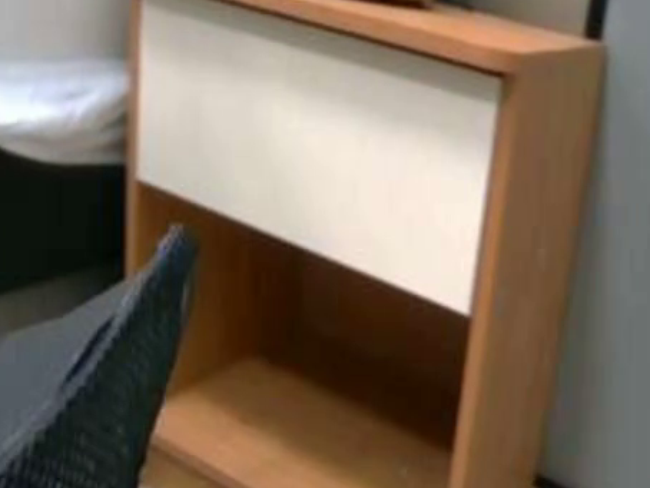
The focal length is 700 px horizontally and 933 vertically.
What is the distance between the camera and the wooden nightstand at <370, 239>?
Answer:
56.6 cm
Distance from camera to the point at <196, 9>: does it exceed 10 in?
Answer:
yes
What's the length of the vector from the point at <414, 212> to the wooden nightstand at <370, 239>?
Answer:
4.5 cm
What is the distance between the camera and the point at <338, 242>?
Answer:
58.5 cm
